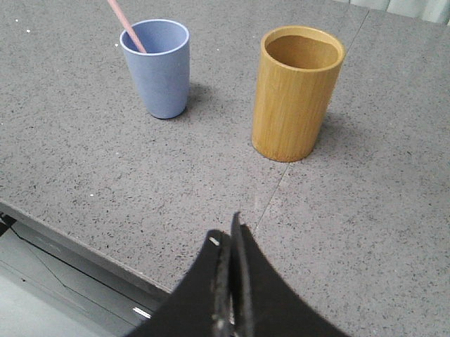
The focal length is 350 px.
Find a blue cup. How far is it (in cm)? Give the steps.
Pixel: (158, 68)
Edge pixels: (148, 19), (178, 114)
Size in pixels = sqrt((178 - 148)^2 + (114 - 19)^2) = 100 px
True size: about 12.0 cm
Distance from the camera = focal length * true size / size in pixels = 350 * 12.0 / 100 = 42.0 cm
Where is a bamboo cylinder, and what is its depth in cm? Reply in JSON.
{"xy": [297, 93], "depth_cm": 33.5}
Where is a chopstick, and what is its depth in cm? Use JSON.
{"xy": [127, 26], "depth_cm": 40.2}
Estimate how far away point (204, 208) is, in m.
0.37
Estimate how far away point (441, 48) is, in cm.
58.5
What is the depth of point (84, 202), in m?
0.38
